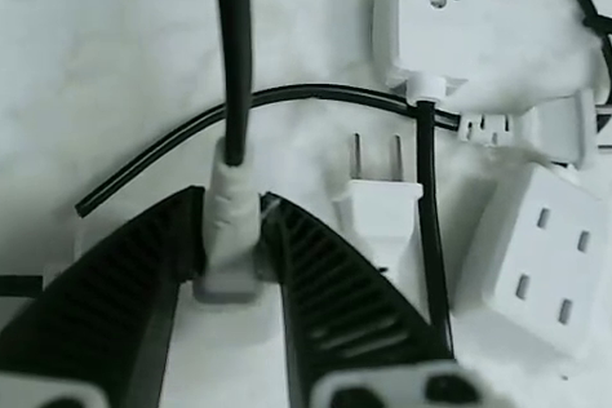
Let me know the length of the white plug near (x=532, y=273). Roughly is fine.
5 centimeters
